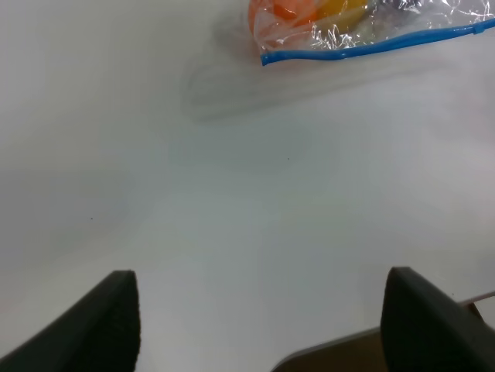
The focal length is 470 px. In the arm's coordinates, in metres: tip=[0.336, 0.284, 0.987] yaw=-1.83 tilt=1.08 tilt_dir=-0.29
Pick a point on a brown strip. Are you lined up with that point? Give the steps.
Brown strip: at (332, 353)
Going straight down, the gripper lands: below the image
Error right in the image ≈ 0.074 m
Error up in the image ≈ 0.075 m
Image right, in the arm's axes = (cos(yaw), sin(yaw)) = (cos(-1.83), sin(-1.83)) = (-0.256, -0.967)
Image up, in the arm's axes = (-sin(yaw), cos(yaw)) = (0.967, -0.256)
Move = error right × image right + error up × image up = 0.074 × (-0.256, -0.967) + 0.075 × (0.967, -0.256) = (0.054, -0.091) m
Goal = tip + move = (0.336, 0.284) + (0.054, -0.091) = (0.390, 0.193) m
Distance to move = √(0.054² + (-0.091)²) = 0.106 m
Lined up (within 0.02 m)? 0.106 ≥ 0.02, so no
